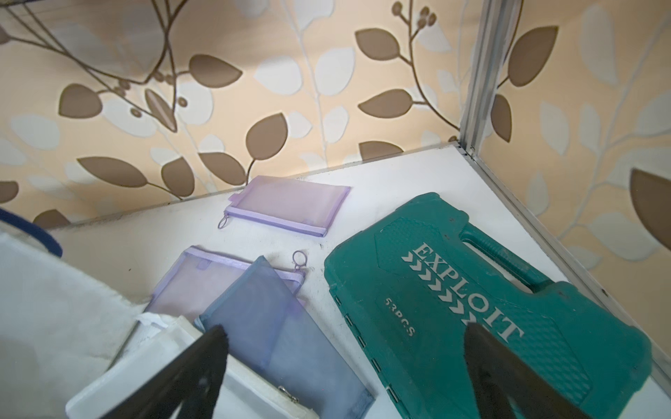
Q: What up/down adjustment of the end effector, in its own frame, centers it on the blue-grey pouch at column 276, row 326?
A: 159 millimeters down.
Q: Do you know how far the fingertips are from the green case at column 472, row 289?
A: 198 millimeters.
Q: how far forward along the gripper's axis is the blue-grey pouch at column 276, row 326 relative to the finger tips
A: 127 millimeters.
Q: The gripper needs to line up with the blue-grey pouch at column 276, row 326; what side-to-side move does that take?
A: 79 millimeters to the left.
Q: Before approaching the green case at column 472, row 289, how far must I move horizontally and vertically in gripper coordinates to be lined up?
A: 132 millimeters to the right; 90 millimeters down.
